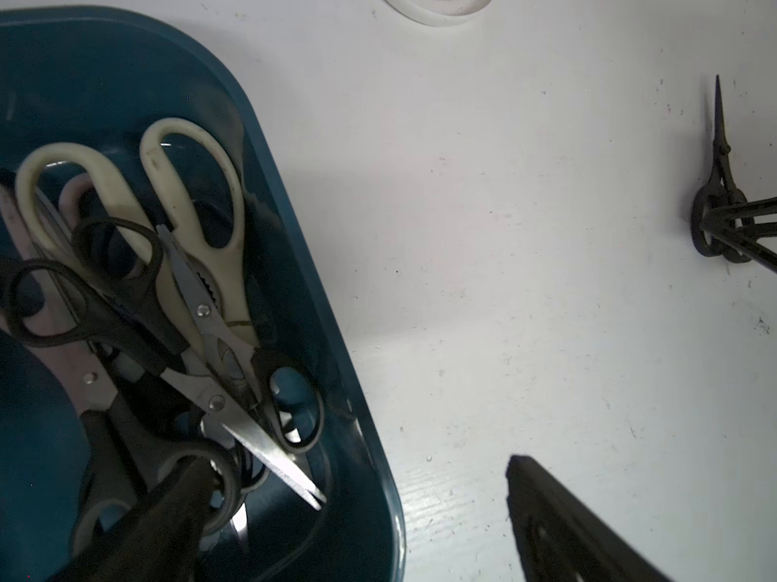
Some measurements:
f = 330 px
### Am I, at my fingertips, closer than 5 centimeters to the box at (297, 261)?
nope

